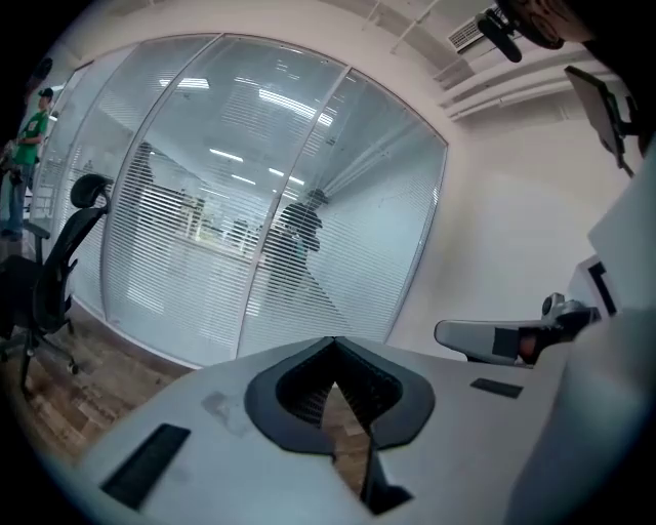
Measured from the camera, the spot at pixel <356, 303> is 996 millimetres away.
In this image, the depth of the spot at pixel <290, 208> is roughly 774 millimetres.
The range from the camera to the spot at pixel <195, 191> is 599 millimetres.
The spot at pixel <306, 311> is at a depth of 895 millimetres.
